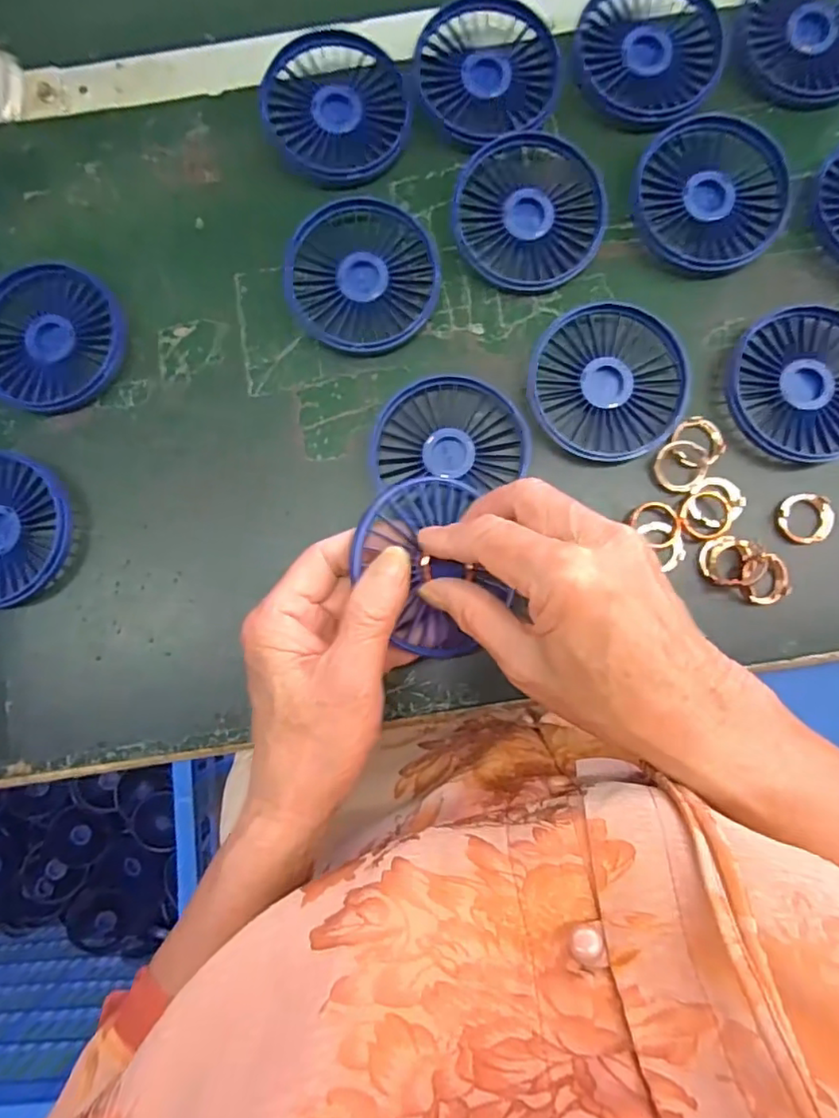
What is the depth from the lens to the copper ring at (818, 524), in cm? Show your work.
Opposite edges: (774, 518), (835, 518)
True size parallel to the image plane ~ 3.4 cm
Apparent size = 835 - 774 = 61 px
Focal length ~ 600 px
Distance = focal length * true size / apparent size = 600 * 3.4 / 61 = 33.4 cm
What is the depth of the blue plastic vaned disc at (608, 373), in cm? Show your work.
Opposite edges: (526, 382), (689, 382)
True size parallel to the image plane ~ 9.2 cm
Apparent size = 689 - 526 = 163 px
Distance = focal length * true size / apparent size = 600 * 9.2 / 163 = 33.9 cm
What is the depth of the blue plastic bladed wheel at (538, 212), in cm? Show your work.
Opposite edges: (529, 131), (529, 294)
True size parallel to the image plane ~ 9.5 cm
Apparent size = 294 - 131 = 163 px
Distance = focal length * true size / apparent size = 600 * 9.5 / 163 = 35.0 cm
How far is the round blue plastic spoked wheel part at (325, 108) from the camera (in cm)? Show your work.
Opposite edges: (334, 29), (334, 188)
True size parallel to the image plane ~ 9.6 cm
Apparent size = 188 - 29 = 159 px
Distance = focal length * true size / apparent size = 600 * 9.6 / 159 = 36.2 cm
